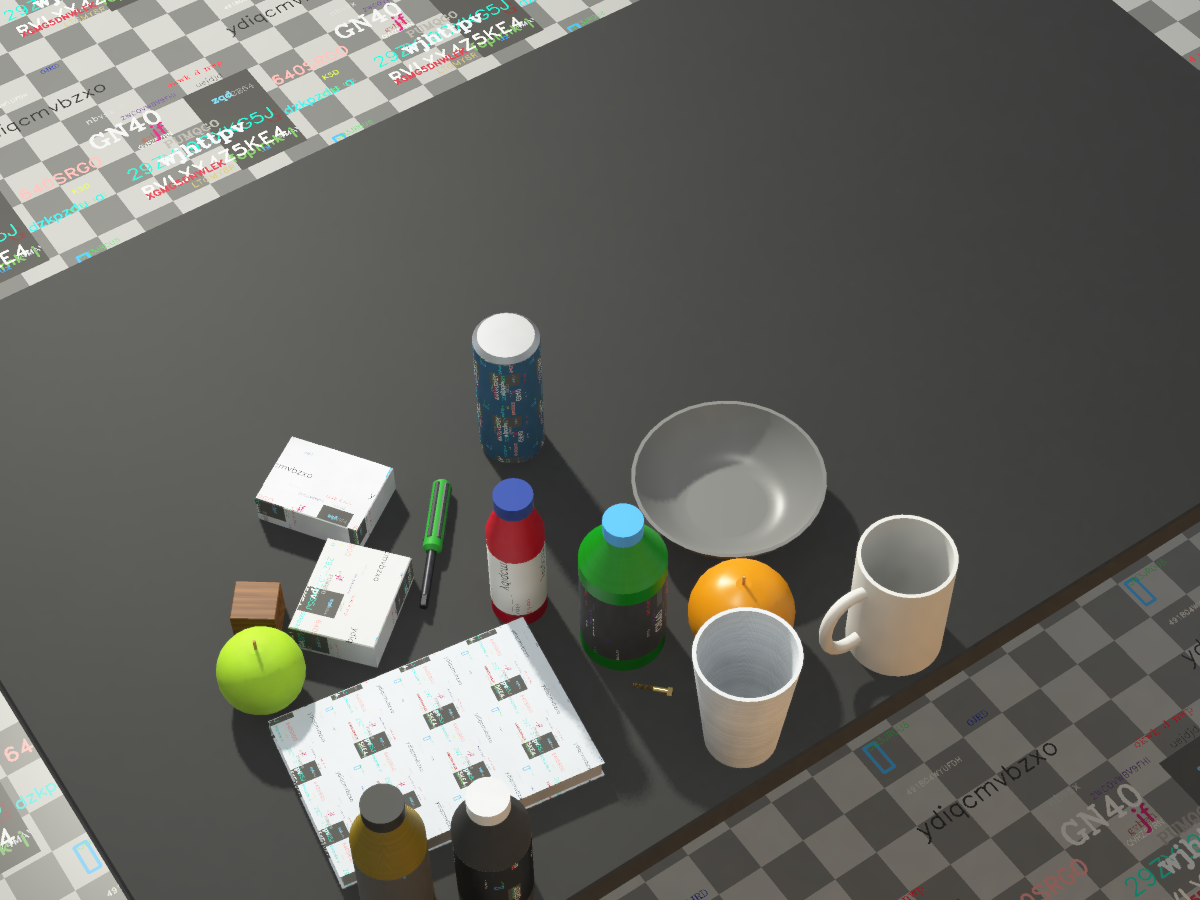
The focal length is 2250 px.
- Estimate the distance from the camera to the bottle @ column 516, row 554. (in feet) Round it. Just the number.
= 5
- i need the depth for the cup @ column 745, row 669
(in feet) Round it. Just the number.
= 5
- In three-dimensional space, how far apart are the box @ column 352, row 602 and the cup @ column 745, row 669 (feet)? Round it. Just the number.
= 1
